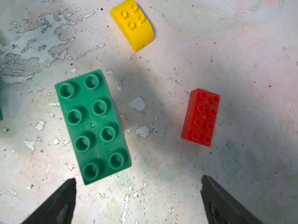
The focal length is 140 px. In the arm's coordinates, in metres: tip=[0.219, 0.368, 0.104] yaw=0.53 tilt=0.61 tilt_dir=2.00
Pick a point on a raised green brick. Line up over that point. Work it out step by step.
Raised green brick: at (93, 125)
Spot straight below the gripper: (131, 154)
Offset right in the picture ~ -0.028 m
Offset up in the picture ~ 0.036 m
Picture right, in the arm's axes = (cos(yaw), sin(yaw)) = (cos(0.53), sin(0.53)) = (0.863, 0.506)
Picture up, in the arm's axes = (-sin(yaw), cos(yaw)) = (-0.506, 0.863)
Move = offset right * picture right + offset up * picture up = -0.028 * (0.863, 0.506) + 0.036 * (-0.506, 0.863) = (-0.042, 0.017) m
Target = tip + move = (0.219, 0.368) + (-0.042, 0.017) = (0.177, 0.385) m
Length of the move = sqrt((-0.042)**2 + 0.017**2) = 0.045 m
Lined up to begin with (within 0.02 m)? 0.045 >= 0.02, so no
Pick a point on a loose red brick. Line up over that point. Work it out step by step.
Loose red brick: at (200, 117)
Spot straight below the gripper: (131, 154)
Offset right in the picture ~ 0.087 m
Offset up in the picture ~ 0.045 m
Picture right, in the arm's axes = (cos(yaw), sin(yaw)) = (cos(0.53), sin(0.53)) = (0.863, 0.506)
Picture up, in the arm's axes = (-sin(yaw), cos(yaw)) = (-0.506, 0.863)
Move = offset right * picture right + offset up * picture up = 0.087 * (0.863, 0.506) + 0.045 * (-0.506, 0.863) = (0.052, 0.083) m
Target = tip + move = (0.219, 0.368) + (0.052, 0.083) = (0.271, 0.451) m
Length of the move = sqrt(0.052**2 + 0.083**2) = 0.098 m
Lined up to begin with (within 0.02 m)? 0.098 >= 0.02, so no
